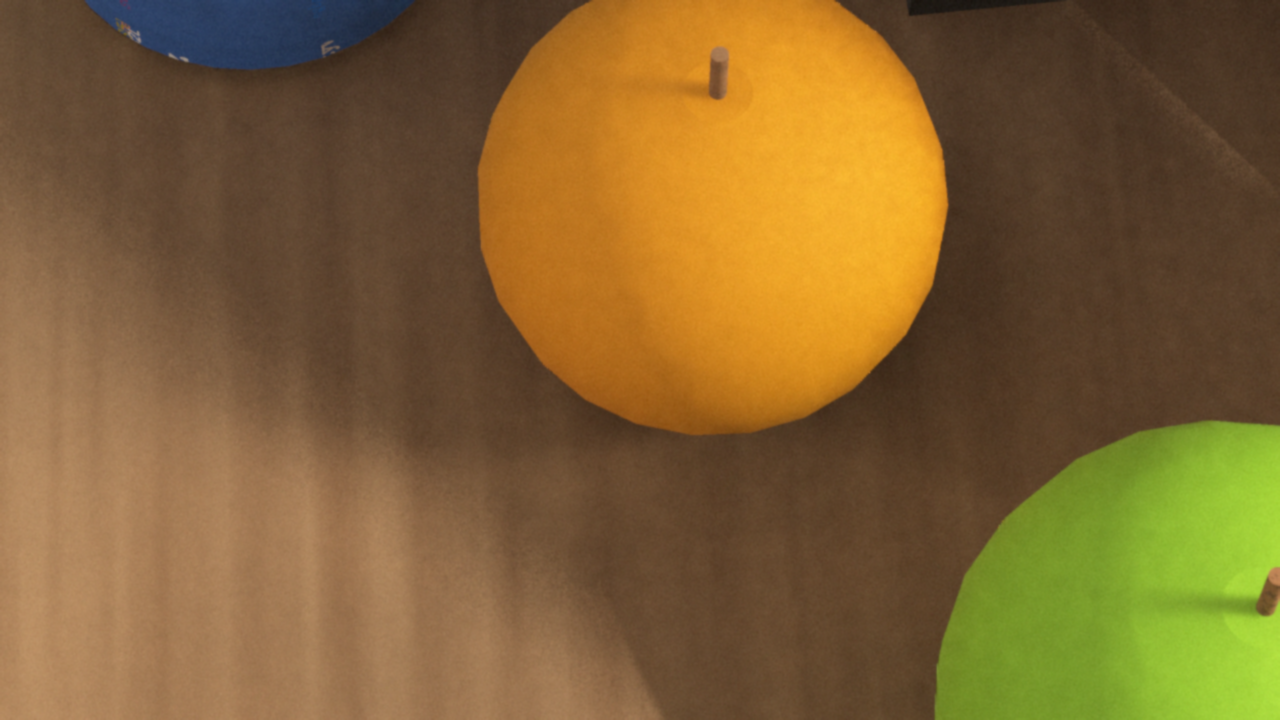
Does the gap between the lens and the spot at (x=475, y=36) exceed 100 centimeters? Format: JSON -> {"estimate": false}
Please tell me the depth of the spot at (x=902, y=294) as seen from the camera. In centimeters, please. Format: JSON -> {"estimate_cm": 55.0}
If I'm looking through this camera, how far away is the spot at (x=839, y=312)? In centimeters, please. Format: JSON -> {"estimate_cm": 54.2}
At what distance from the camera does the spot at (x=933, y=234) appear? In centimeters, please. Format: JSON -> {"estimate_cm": 55.4}
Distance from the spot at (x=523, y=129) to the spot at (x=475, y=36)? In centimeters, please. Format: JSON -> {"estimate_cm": 7.0}
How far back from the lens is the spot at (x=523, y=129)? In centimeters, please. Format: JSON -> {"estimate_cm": 54.8}
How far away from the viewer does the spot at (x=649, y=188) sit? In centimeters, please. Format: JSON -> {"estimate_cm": 53.4}
